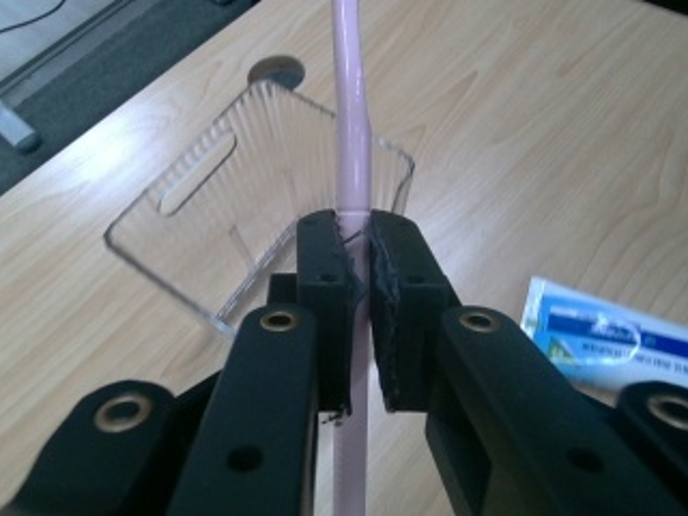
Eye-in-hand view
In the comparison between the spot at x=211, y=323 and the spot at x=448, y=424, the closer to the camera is the spot at x=448, y=424.
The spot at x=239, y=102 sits 22 centimetres from the camera.
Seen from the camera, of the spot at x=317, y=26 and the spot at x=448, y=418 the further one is the spot at x=317, y=26.
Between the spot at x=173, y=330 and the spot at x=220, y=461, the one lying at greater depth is the spot at x=173, y=330.
